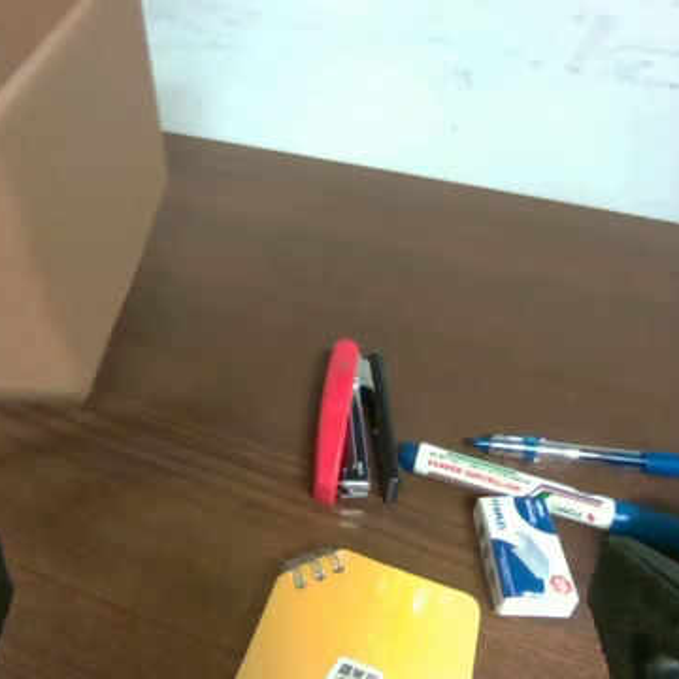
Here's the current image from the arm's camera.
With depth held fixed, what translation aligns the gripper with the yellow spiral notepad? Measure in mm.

21 millimeters right and 125 millimeters down.

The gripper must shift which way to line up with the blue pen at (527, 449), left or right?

Right.

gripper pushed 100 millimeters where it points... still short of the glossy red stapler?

Yes.

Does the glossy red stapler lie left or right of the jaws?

Right.

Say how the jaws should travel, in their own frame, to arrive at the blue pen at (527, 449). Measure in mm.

116 millimeters right, 114 millimeters down and 194 millimeters forward.

